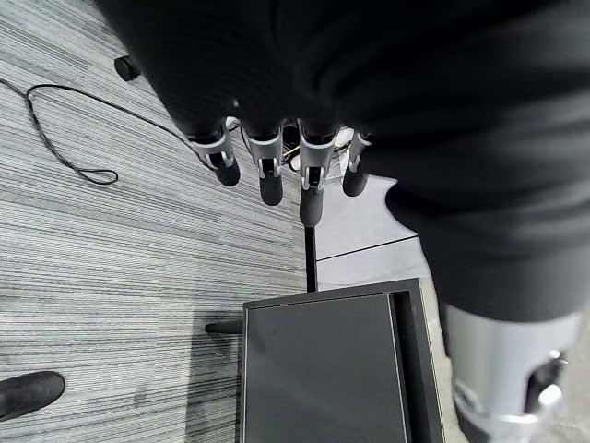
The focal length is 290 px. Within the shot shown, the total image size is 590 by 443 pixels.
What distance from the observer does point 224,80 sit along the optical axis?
7.3 centimetres

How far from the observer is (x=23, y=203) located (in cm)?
57.0

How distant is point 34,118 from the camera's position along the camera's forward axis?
24.02 inches

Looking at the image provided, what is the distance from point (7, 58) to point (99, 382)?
0.70 m

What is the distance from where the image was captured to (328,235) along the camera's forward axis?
3.572 ft

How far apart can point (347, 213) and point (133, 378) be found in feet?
2.59

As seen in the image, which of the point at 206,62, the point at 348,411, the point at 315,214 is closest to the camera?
the point at 206,62

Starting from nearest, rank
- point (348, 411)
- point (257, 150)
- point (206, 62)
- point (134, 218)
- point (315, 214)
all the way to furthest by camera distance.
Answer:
1. point (206, 62)
2. point (257, 150)
3. point (315, 214)
4. point (348, 411)
5. point (134, 218)

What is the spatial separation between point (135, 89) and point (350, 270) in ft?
2.70

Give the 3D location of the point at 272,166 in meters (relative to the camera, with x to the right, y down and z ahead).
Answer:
(-0.015, -0.038, 0.152)

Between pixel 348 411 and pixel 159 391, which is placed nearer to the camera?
pixel 348 411

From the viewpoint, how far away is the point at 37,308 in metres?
0.55

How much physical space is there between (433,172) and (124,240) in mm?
766

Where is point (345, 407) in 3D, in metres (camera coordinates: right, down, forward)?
(0.066, 0.248, 0.428)

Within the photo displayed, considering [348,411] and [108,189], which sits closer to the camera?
[348,411]

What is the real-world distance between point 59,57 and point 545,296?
0.95 metres

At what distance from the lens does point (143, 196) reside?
0.73 metres

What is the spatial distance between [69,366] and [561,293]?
0.76 m

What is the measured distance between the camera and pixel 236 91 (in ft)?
0.25

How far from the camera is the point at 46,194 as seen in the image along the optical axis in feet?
1.97

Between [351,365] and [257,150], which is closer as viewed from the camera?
[257,150]

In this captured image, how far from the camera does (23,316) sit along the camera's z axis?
0.54 m

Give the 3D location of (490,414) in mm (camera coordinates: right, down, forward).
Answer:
(63, 58, 96)
